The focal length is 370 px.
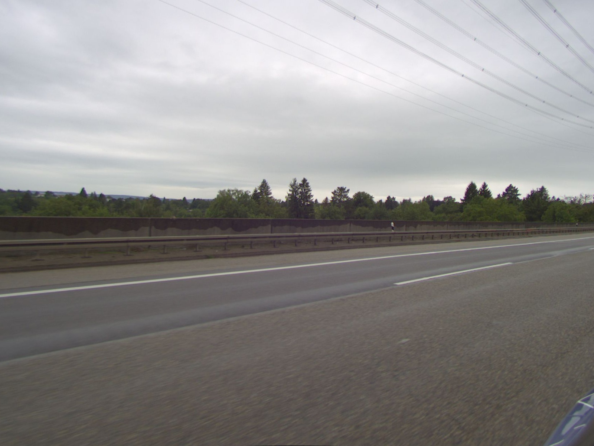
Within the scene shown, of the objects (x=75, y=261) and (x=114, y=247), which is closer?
(x=75, y=261)

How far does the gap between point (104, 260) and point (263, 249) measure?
6.44m

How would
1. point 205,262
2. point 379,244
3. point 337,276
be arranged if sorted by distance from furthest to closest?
point 379,244 > point 205,262 > point 337,276

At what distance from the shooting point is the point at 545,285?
8395 millimetres

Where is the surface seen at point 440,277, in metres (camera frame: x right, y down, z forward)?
(3.63, 1.33, 9.41)

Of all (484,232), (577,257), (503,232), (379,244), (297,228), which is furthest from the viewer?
(503,232)

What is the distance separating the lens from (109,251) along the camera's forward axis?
13485 mm

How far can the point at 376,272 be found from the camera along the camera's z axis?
10.2m

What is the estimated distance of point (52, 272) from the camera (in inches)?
384

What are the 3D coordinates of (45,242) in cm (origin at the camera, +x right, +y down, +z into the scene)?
(-774, 58, 1130)

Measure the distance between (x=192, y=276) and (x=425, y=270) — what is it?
6445 millimetres

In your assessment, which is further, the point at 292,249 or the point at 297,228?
the point at 297,228

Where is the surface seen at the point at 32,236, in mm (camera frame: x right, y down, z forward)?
(-8694, 431, 12011)

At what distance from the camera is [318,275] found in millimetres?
9590

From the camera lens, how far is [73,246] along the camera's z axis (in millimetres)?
11752

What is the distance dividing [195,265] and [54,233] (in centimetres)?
526

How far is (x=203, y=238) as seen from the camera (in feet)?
48.3

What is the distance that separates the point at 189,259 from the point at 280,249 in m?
4.79

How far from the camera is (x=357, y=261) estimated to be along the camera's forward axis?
41.7 ft

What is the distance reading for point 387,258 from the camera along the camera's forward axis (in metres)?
13.6

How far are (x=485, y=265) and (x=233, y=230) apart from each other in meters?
10.4

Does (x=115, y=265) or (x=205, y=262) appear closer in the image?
(x=115, y=265)

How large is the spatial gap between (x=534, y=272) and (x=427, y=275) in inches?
137
